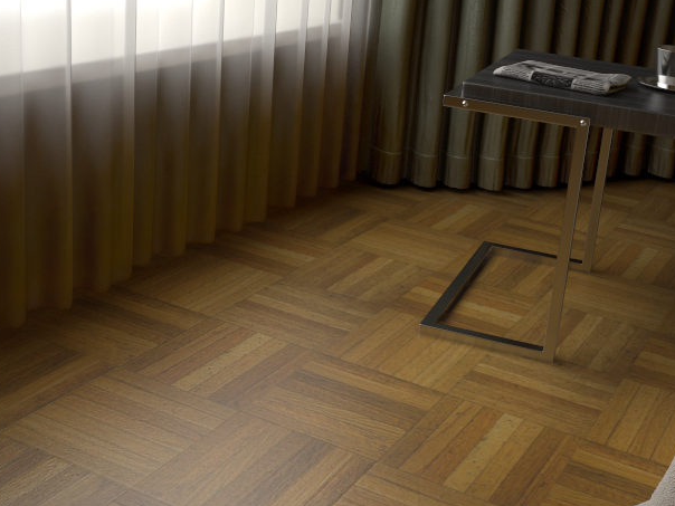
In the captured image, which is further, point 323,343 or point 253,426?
point 323,343

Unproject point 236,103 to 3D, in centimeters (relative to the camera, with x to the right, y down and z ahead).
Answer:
(-23, -34, 225)

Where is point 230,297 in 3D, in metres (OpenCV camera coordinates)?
(-0.22, 0.09, 2.11)

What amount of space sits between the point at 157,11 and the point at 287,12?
1.60ft

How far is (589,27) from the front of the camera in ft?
9.31

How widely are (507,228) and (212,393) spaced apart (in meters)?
1.17

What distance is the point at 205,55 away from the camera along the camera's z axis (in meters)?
2.13

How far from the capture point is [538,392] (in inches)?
71.0

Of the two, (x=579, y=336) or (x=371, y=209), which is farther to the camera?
(x=371, y=209)

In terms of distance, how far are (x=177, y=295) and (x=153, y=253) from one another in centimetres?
14

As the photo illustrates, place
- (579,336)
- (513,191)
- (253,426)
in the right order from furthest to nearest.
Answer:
(513,191), (579,336), (253,426)

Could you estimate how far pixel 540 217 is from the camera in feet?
9.02

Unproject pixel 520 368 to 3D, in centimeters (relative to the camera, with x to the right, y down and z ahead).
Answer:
(35, 22, 189)

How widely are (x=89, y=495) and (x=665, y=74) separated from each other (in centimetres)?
130

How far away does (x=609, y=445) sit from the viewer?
165cm

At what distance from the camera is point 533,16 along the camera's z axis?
9.05 ft

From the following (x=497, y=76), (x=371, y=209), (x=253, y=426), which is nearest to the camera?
(x=253, y=426)

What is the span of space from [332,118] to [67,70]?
1010 millimetres

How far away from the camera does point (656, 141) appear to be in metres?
3.14

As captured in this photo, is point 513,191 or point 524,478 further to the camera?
point 513,191

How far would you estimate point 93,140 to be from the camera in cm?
189

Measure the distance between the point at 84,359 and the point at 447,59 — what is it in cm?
142

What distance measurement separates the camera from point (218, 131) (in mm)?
2195
